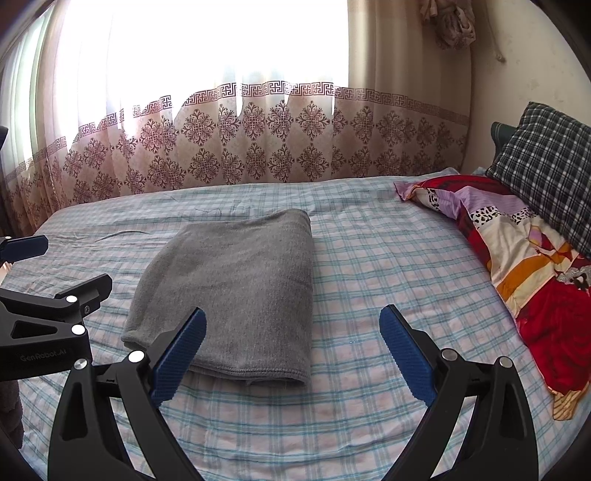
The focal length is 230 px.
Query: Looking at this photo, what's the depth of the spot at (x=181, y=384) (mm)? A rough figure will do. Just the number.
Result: 199
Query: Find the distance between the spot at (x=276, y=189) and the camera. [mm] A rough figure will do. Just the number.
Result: 595
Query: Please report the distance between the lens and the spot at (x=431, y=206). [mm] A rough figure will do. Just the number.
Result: 452
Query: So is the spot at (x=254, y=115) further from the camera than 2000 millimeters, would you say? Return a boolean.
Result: false
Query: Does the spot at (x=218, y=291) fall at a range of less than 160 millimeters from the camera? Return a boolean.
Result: false
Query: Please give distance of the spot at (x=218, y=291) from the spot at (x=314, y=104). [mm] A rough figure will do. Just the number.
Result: 699
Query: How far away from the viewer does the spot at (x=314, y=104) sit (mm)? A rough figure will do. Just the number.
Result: 680
